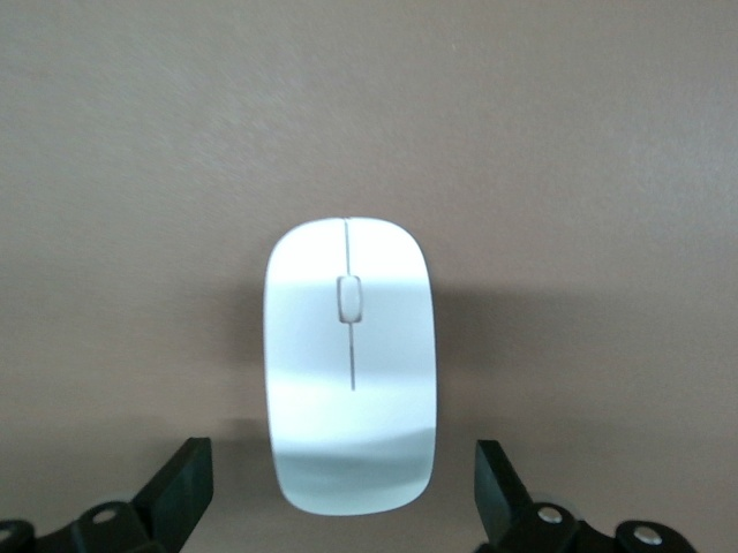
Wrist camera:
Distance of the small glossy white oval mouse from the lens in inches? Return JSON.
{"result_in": 5.8}
